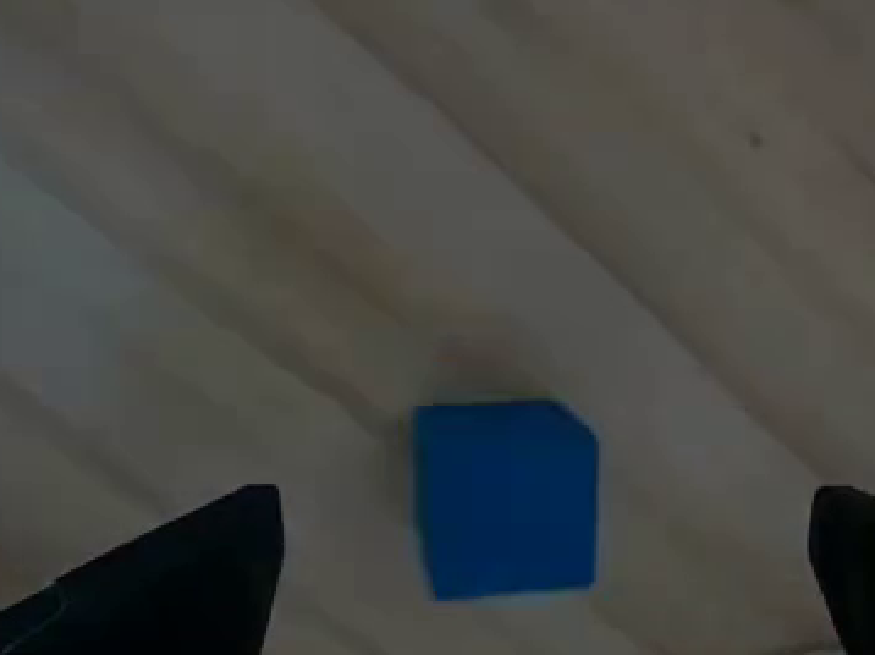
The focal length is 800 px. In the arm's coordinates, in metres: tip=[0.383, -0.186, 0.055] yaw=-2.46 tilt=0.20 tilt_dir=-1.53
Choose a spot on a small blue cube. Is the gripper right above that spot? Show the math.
Small blue cube: at (504, 499)
Where the gripper would land: (520, 453)
Offset right in the picture ≈ -0.003 m
Offset up in the picture ≈ -0.008 m
Picture right, in the arm's axes = (cos(yaw), sin(yaw)) = (cos(-2.46), sin(-2.46)) = (-0.777, -0.630)
Picture up, in the arm's axes = (-sin(yaw), cos(yaw)) = (0.630, -0.777)
Move = offset right · picture right + offset up · picture up = -0.003 · (-0.777, -0.630) + (-0.008) · (0.630, -0.777) = (-0.003, 0.008) m
Goal = tip + move = (0.383, -0.186) + (-0.003, 0.008) = (0.380, -0.178) m
Distance to move = √((-0.003)² + 0.008²) = 0.009 m
Lined up (within 0.02 m)? 0.009 < 0.02, so yes
